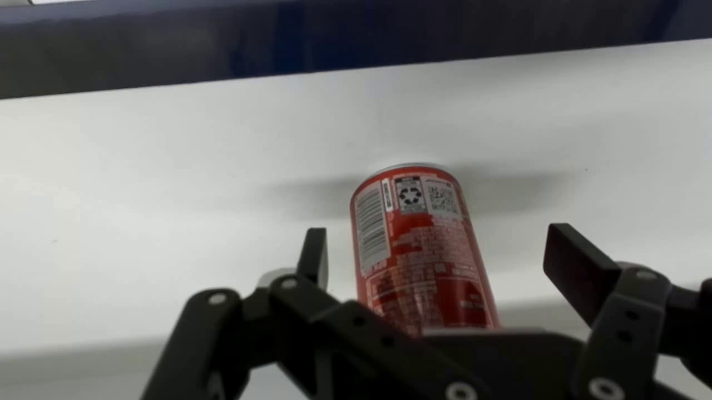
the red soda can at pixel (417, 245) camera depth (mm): 163
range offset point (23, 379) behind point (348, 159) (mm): 177
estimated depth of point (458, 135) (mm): 178
